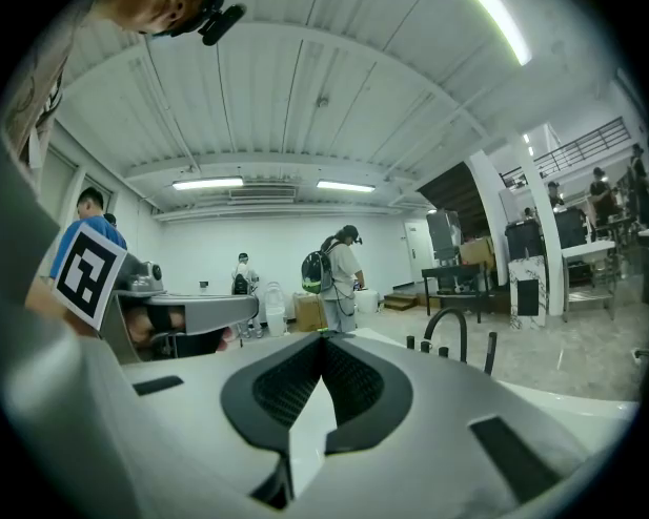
The estimated depth of the point at <448, 315> from the camera is 2.31 metres.
The photo places the point at <304, 170> at a depth of 2.59 metres.
The camera is separated from the point at <200, 151> by 1.61 metres.
Relative to the camera, the point at <382, 320> sits at a depth of 2.87 metres.
Along the camera's viewing axis, the point at <300, 326> is 2.83 metres out.
